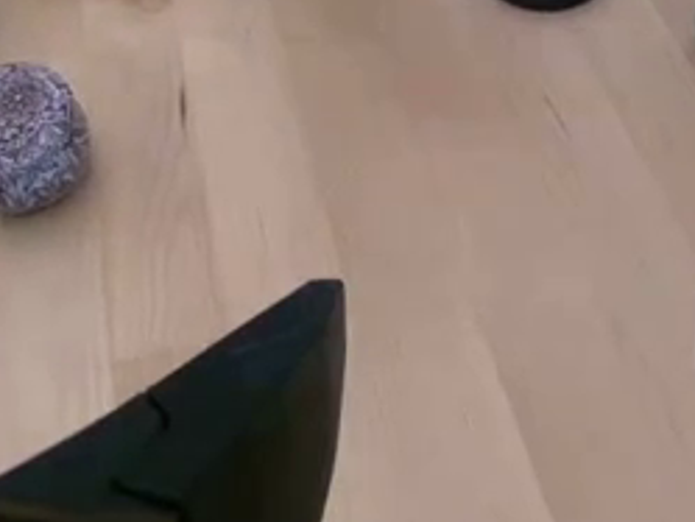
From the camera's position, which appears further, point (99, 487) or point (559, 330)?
point (559, 330)

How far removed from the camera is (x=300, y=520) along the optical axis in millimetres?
90

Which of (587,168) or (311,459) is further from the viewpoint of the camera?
(587,168)

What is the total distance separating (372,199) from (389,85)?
0.067 meters

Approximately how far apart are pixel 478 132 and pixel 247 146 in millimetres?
106

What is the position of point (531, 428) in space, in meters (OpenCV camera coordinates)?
(0.068, 0.061, 0.334)

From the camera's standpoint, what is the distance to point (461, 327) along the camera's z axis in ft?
1.177

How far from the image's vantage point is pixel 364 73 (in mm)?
433

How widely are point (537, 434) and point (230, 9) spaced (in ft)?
0.875

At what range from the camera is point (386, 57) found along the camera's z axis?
43.7cm

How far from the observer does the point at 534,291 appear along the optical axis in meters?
0.363

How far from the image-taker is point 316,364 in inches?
3.64

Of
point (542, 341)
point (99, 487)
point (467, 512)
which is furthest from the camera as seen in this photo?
point (542, 341)

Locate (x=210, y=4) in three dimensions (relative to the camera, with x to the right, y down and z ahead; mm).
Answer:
(-70, -133, 468)

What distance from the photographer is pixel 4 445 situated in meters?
0.355

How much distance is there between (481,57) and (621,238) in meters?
0.119

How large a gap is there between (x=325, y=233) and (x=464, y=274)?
0.062 m

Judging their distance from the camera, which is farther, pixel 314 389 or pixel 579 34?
pixel 579 34

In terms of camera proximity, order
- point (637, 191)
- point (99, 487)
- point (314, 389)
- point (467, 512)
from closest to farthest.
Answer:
point (99, 487), point (314, 389), point (467, 512), point (637, 191)

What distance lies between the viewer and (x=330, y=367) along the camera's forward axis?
99mm

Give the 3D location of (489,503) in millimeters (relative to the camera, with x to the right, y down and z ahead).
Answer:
(51, 84, 323)

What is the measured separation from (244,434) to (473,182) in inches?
13.05

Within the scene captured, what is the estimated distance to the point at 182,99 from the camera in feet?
1.428
